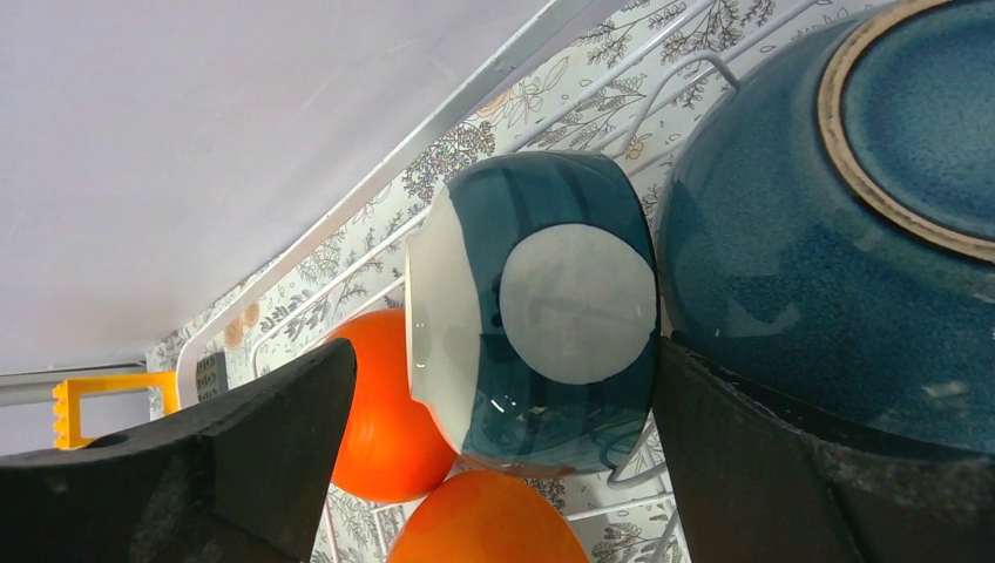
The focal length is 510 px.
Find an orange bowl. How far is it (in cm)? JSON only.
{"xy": [396, 460], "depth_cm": 25.5}
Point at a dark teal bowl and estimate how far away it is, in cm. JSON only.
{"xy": [827, 217], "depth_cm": 9.2}
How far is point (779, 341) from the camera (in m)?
0.103
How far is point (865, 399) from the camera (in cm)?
9.5
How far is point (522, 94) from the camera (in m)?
0.291
